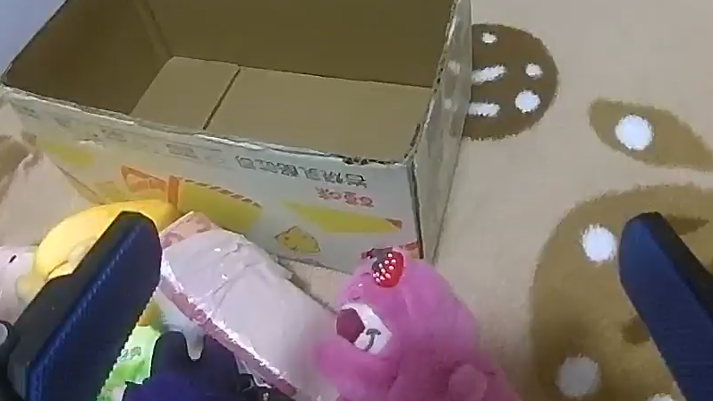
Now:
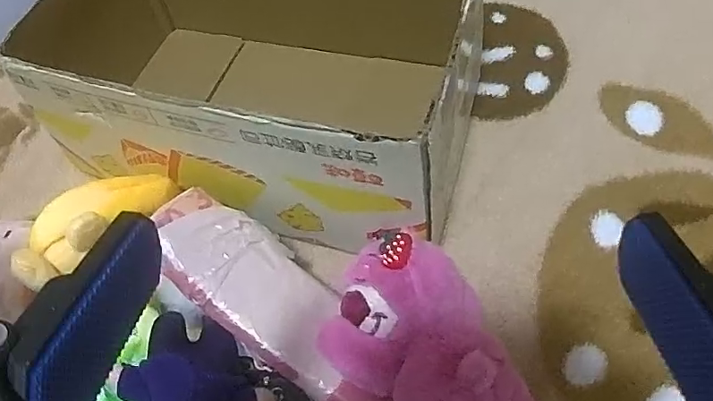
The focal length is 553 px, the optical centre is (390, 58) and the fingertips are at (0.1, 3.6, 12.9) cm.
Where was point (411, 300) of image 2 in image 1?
[404, 317]
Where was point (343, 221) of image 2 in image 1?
[337, 242]
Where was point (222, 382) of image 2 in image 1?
[223, 399]
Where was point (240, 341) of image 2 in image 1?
[239, 359]
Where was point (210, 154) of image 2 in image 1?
[208, 179]
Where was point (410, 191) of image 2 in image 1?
[400, 212]
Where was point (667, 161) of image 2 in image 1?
[658, 175]
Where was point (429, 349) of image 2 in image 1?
[421, 364]
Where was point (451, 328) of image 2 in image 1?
[442, 343]
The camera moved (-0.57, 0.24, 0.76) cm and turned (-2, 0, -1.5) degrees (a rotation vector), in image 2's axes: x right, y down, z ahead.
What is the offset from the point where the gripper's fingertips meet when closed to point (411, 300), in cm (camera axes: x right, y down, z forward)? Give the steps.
Same point in image 1: (404, 317)
Lens distortion: too large to triangulate
Depth by eye ≈ 20.6 cm
Right of the camera ≈ 0.9 cm
Down from the camera ≈ 9.7 cm
From the fingertips = (right, down, depth) − fingertips = (0.9, 9.7, 20.6) − (0.1, 3.6, 12.9) = (0.8, 6.1, 7.7) cm
Would closing now pinch that exact spot? no
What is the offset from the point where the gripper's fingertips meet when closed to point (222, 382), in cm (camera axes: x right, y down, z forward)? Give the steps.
Same point in image 1: (223, 399)
Lens distortion: too large to triangulate
Depth by eye ≈ 18.7 cm
Right of the camera ≈ -6.7 cm
Down from the camera ≈ 13.0 cm
From the fingertips = (right, down, depth) − fingertips = (-6.7, 13.0, 18.7) − (0.1, 3.6, 12.9) = (-6.8, 9.4, 5.8) cm
Would closing now pinch that exact spot? no
